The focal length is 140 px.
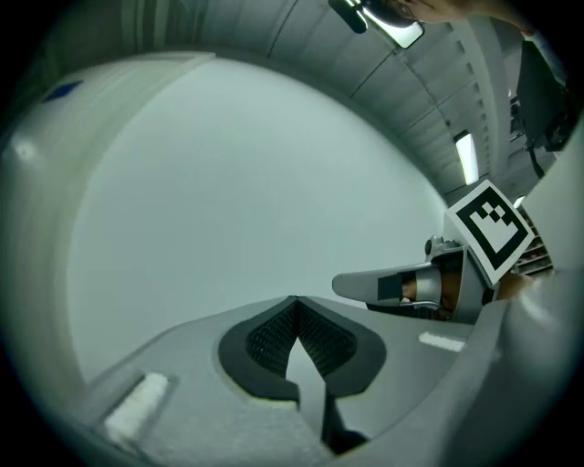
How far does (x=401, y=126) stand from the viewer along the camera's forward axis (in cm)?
93.6

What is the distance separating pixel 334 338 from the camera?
0.064 meters

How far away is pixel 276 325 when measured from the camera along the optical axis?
7.8cm

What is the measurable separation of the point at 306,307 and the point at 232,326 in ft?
0.171

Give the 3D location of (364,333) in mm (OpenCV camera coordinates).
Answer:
(35, 51, 53)

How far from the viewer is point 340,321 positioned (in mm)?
67

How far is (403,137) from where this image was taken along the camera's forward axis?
1.006 metres

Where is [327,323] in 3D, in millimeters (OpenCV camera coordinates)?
(20, 55, 70)

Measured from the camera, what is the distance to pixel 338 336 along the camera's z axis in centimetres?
6.1

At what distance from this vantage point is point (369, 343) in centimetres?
4.6

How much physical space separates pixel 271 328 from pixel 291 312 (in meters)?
0.026

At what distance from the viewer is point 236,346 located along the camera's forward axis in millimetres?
46

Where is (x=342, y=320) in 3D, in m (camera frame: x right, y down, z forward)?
(0.028, 0.052, 0.067)

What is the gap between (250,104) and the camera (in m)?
0.300
